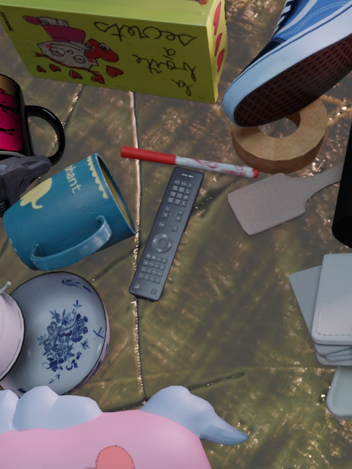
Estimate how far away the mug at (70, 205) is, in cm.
56.2
